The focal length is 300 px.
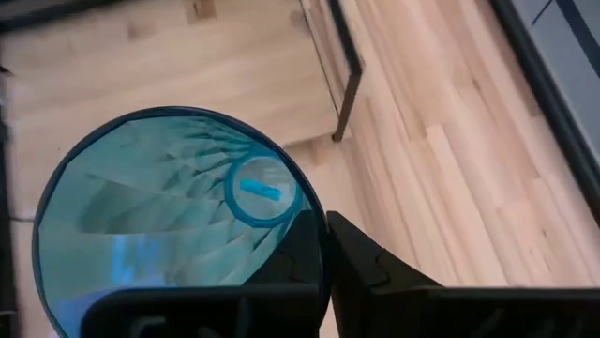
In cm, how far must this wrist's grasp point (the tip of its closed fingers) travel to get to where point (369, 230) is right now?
29.3

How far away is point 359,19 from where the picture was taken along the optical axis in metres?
0.45

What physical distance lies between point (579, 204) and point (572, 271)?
8.5cm

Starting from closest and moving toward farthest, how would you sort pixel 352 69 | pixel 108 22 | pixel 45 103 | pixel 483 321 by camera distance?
pixel 483 321
pixel 352 69
pixel 45 103
pixel 108 22

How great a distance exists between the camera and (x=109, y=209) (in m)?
0.12

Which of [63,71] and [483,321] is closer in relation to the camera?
[483,321]

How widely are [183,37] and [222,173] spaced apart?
36.0cm

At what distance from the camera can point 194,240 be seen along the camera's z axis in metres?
0.12

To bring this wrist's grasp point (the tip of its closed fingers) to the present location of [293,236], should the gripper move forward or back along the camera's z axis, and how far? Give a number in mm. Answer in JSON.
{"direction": "back", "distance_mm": 26}

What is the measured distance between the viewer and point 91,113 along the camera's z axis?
390mm

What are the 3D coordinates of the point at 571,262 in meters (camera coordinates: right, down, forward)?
(0.333, 0.110, 0.367)

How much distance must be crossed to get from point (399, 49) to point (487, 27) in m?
0.13

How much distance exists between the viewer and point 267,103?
1.252 ft

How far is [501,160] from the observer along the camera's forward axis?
39.7cm

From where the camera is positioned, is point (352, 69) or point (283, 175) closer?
point (283, 175)

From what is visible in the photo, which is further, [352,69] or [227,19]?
[227,19]

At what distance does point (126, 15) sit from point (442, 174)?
52.3cm

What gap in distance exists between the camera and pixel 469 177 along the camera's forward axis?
394mm

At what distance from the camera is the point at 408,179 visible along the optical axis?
397 mm

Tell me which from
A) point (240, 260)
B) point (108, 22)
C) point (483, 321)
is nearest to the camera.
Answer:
point (483, 321)

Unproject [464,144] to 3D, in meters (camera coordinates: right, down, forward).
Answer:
(0.223, -0.037, 0.404)

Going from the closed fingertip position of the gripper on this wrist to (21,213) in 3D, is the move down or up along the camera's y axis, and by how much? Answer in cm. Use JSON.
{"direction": "down", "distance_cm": 3.7}

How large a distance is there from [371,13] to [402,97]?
140 mm

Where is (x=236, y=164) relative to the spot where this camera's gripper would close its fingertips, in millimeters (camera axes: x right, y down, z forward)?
(-36, -21, 18)

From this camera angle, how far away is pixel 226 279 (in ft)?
0.39

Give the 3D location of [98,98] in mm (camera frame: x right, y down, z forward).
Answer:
(-259, -96, 395)

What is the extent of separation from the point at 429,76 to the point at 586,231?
27.4 cm
